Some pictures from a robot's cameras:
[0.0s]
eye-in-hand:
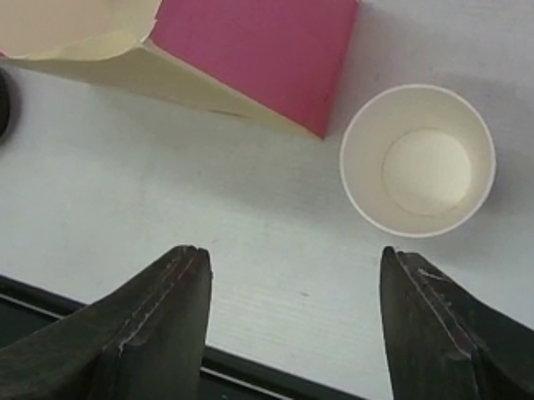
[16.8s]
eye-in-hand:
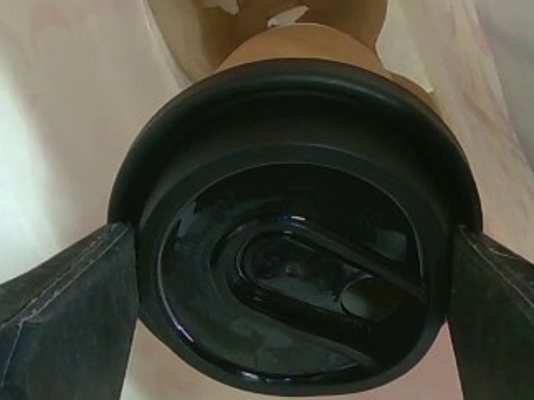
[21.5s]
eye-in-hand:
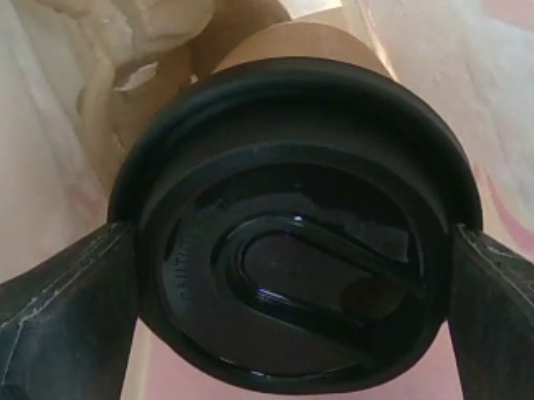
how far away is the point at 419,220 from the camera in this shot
It's roughly 12.9 cm from the lens.
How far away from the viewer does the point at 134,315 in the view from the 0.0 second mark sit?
Approximately 9.2 cm.
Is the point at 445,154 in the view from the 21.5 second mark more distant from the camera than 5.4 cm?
yes
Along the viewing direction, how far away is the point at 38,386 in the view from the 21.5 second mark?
The depth is 9.5 cm.
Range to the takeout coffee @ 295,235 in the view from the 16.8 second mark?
Somewhere near 13.9 cm.
